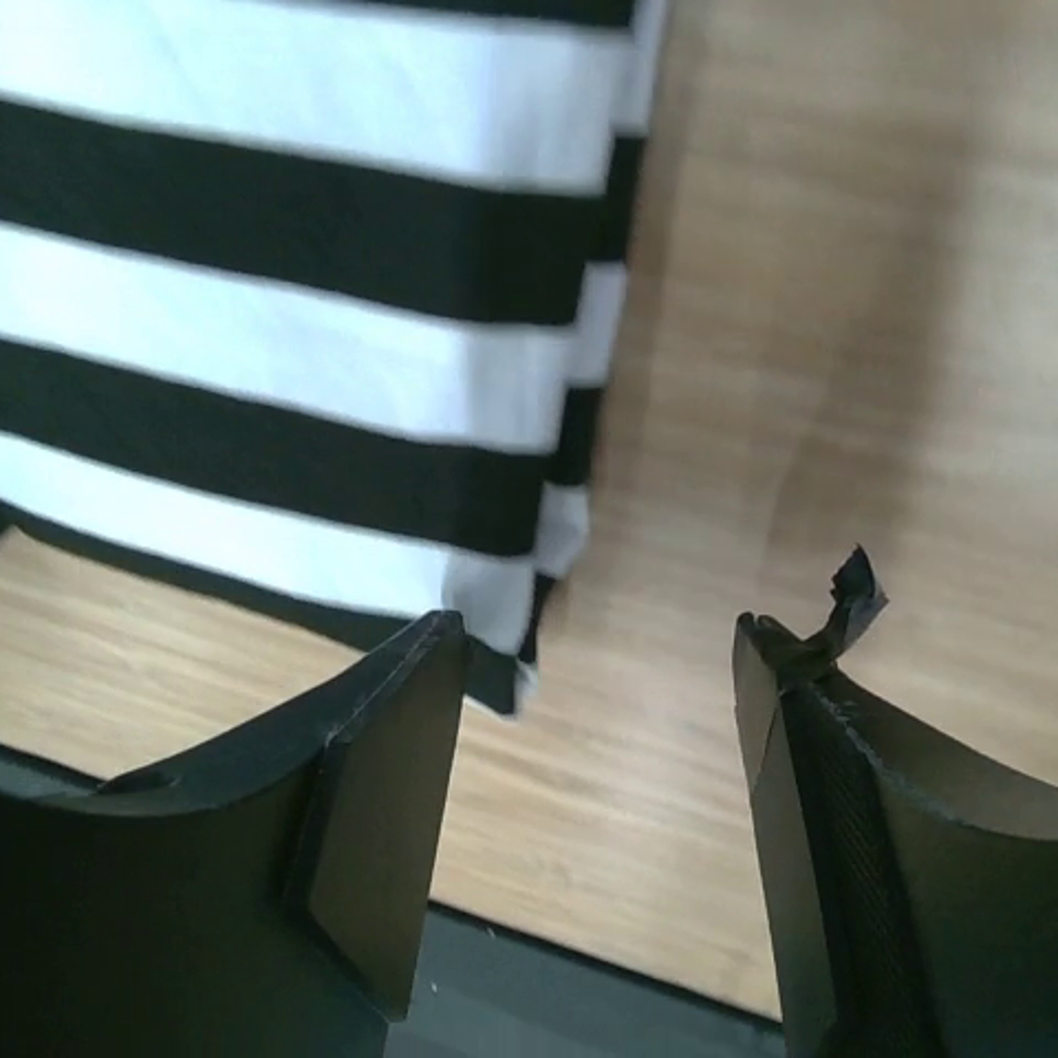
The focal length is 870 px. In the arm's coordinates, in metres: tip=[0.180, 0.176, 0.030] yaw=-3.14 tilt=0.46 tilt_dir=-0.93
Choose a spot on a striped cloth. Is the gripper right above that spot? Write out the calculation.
Striped cloth: pixel (263, 270)
Going straight down, the gripper lands at: (627, 572)
Offset right in the picture ≈ -0.056 m
Offset up in the picture ≈ 0.057 m
Picture right, in the arm's axes = (cos(yaw), sin(yaw)) = (cos(-3.14), sin(-3.14)) = (-1.000, -0.002)
Picture up, in the arm's axes = (-sin(yaw), cos(yaw)) = (0.002, -1.000)
Move = offset right · picture right + offset up · picture up = -0.056 · (-1.000, -0.002) + 0.057 · (0.002, -1.000) = (0.056, -0.057) m
Target = tip + move = (0.180, 0.176) + (0.056, -0.057) = (0.236, 0.119) m
Length of the move = √(0.056² + (-0.057)²) = 0.080 m
Lined up (within 0.02 m)? 0.080 ≥ 0.02, so no
